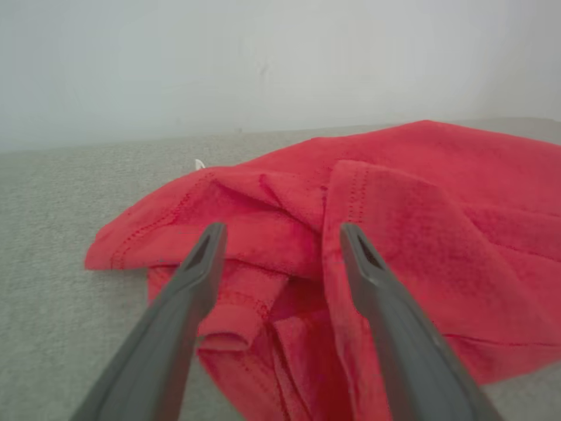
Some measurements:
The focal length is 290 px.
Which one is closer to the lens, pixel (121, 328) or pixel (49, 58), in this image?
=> Pixel (121, 328)
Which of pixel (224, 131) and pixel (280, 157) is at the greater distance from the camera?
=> Pixel (224, 131)
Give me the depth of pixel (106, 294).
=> About 5.0 inches
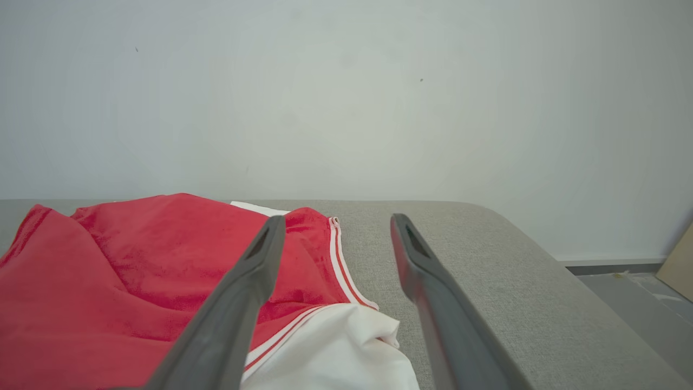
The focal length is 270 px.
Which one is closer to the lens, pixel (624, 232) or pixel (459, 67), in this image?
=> Pixel (459, 67)
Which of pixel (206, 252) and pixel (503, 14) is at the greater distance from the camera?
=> Pixel (503, 14)
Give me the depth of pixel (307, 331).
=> About 7.5 inches
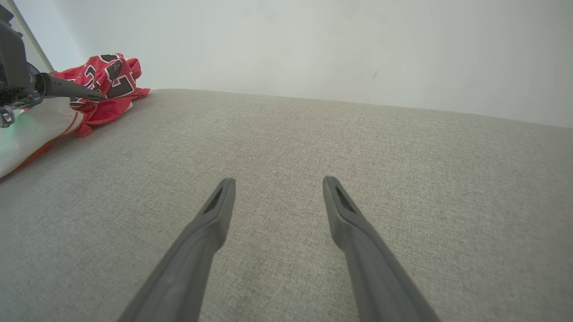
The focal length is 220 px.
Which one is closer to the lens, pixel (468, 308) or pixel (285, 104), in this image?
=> Pixel (468, 308)
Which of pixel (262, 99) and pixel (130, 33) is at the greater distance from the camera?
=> Pixel (130, 33)
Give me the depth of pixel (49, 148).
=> About 12.2 inches
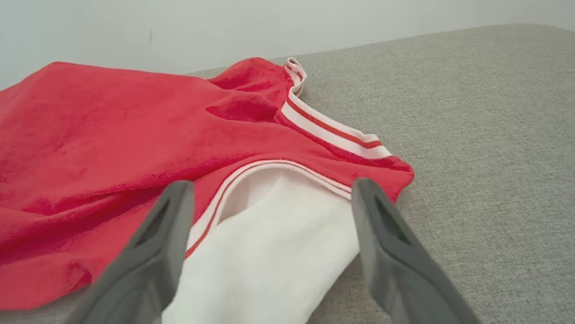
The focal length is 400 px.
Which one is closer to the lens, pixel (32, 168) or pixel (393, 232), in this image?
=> Pixel (393, 232)
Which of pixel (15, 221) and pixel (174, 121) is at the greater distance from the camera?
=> Pixel (174, 121)
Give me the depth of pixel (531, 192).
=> About 8.4 inches
